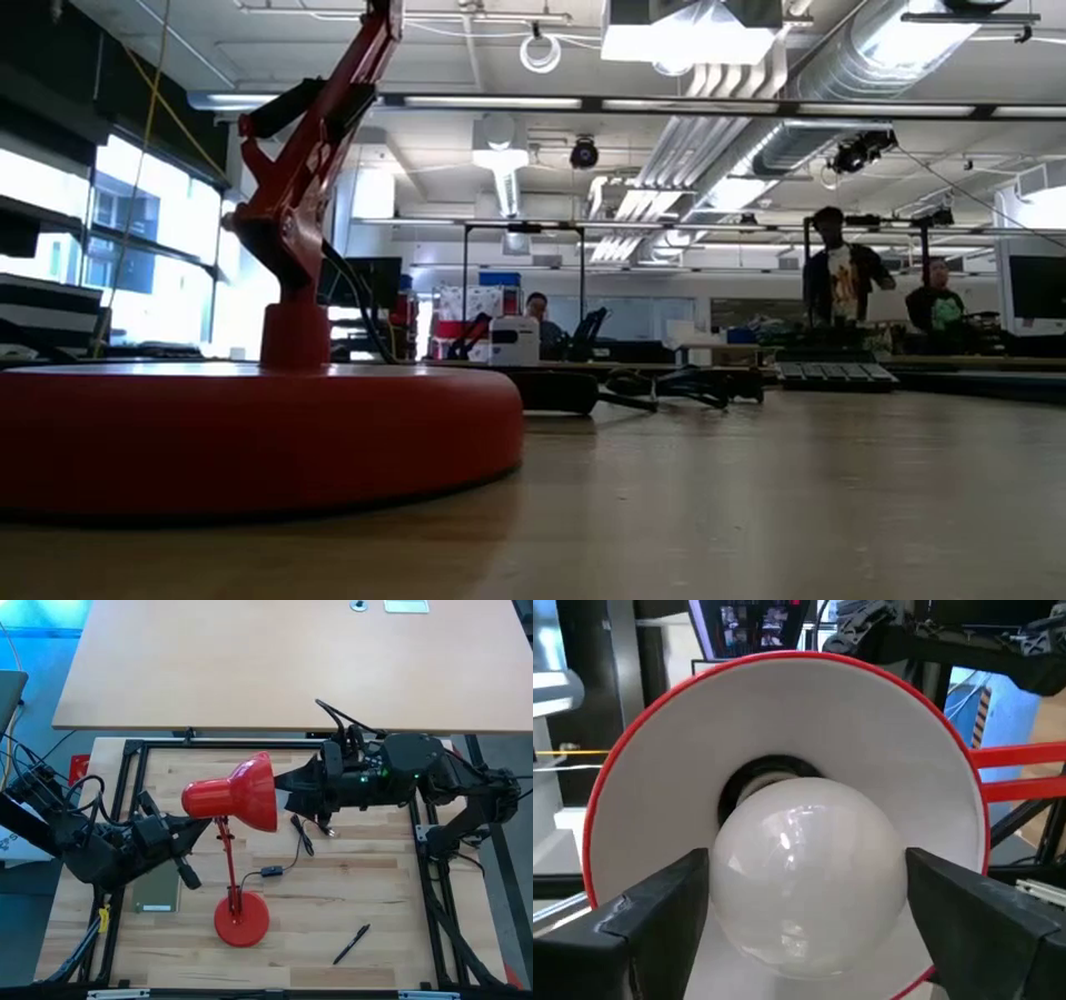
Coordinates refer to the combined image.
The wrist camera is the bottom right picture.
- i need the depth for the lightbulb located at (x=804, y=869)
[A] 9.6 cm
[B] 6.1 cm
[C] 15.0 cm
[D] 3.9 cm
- A
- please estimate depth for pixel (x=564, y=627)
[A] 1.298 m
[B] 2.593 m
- B
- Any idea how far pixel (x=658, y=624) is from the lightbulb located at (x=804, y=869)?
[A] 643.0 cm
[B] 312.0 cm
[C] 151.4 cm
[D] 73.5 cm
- B
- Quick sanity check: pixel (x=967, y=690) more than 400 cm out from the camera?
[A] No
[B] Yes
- A
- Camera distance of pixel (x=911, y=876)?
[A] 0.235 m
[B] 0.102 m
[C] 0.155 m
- B
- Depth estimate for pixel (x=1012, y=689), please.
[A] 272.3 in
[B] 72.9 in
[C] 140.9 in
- B
